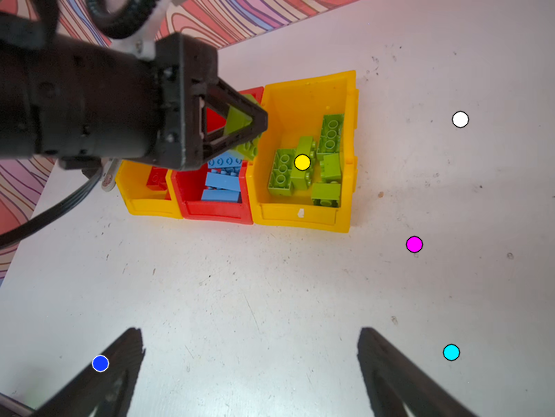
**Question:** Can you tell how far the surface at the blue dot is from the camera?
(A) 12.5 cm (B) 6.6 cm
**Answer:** (B)

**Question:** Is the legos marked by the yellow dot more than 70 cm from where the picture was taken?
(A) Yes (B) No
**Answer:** (B)

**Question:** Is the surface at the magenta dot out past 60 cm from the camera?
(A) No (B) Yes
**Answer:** (A)

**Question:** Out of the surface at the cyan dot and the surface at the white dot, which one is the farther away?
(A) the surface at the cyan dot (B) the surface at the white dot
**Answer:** (B)

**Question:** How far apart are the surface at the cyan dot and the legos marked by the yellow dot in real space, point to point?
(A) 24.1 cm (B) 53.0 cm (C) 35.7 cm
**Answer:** (A)

